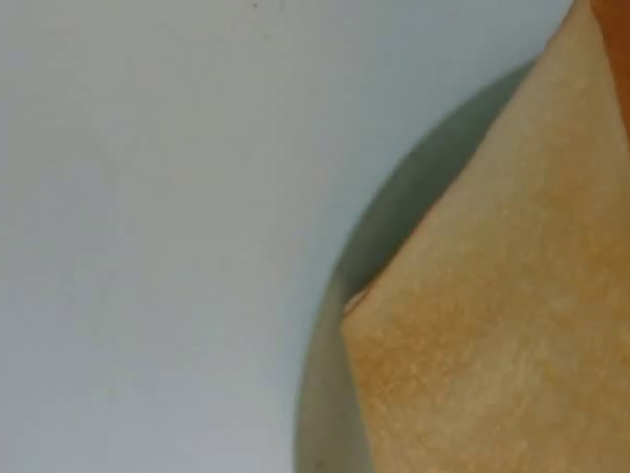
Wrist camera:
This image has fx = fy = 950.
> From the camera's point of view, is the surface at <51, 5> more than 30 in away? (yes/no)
no
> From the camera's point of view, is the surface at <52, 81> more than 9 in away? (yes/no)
yes
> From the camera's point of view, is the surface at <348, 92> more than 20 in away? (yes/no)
no
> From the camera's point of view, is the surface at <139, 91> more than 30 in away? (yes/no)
no
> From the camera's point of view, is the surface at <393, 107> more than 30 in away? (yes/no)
no
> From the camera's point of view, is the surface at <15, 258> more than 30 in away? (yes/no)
no
